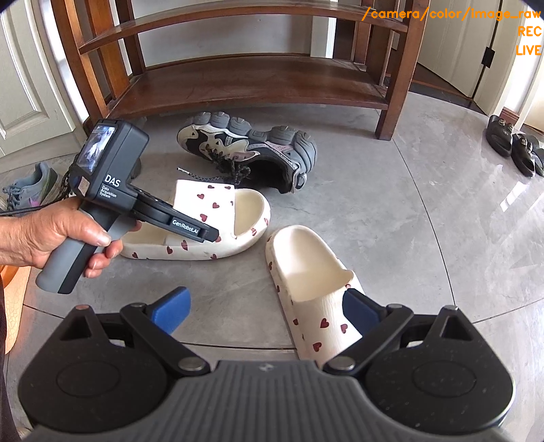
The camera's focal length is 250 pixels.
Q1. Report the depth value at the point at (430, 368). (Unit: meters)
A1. 0.047 meters

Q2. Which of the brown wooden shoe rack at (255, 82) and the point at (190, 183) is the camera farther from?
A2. the brown wooden shoe rack at (255, 82)

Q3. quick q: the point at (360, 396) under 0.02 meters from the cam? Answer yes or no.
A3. no

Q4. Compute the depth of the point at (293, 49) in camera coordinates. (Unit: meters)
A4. 0.675 meters

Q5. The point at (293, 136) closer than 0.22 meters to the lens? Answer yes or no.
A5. no

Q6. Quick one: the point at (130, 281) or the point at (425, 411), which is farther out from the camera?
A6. the point at (130, 281)

